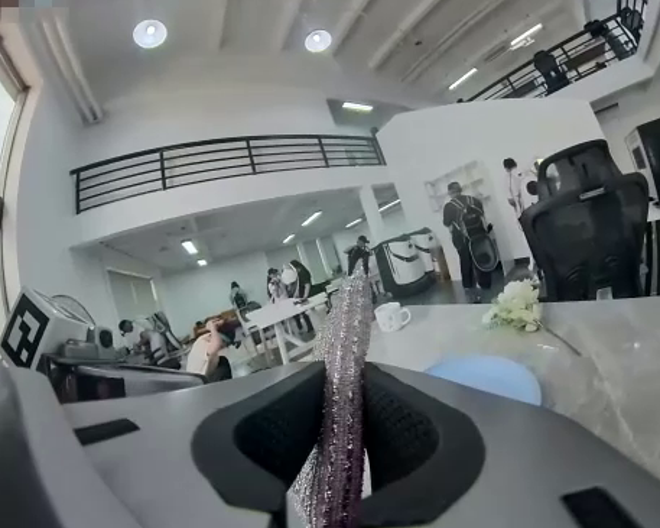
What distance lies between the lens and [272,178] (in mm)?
3699

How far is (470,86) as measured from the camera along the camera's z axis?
3.831 meters

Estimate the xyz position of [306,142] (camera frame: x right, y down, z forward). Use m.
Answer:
(-0.493, -2.466, 4.101)

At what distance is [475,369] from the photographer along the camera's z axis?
1.271 feet

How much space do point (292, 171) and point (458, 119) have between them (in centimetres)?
322.7

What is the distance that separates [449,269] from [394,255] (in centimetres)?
123.9

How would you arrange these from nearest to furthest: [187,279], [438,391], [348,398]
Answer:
1. [438,391]
2. [348,398]
3. [187,279]

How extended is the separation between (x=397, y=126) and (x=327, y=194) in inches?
89.39

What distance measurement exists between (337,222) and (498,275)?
12.360 ft

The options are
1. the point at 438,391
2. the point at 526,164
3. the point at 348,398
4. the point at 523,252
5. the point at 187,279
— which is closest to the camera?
the point at 438,391

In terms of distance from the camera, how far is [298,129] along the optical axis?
402.0cm

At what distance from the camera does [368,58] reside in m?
4.218

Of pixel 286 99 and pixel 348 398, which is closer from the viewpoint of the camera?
pixel 348 398

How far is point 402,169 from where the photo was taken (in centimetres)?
445.8

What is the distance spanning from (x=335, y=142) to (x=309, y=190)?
4.751 feet

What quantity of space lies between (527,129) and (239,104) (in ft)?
16.469

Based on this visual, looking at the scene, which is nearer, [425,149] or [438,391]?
[438,391]

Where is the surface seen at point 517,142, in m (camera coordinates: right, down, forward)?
(2.892, -1.876, 2.436)

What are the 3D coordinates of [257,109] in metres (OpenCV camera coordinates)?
(-1.448, -2.997, 3.646)

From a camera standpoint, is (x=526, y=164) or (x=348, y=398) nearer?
(x=348, y=398)

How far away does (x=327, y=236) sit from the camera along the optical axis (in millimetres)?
5677

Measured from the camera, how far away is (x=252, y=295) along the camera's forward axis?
5312mm

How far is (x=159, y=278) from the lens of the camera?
14.953ft
